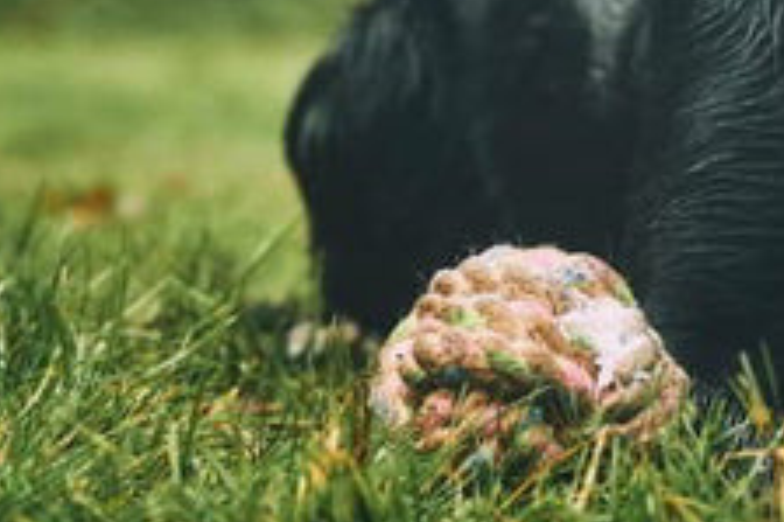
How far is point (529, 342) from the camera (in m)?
0.931
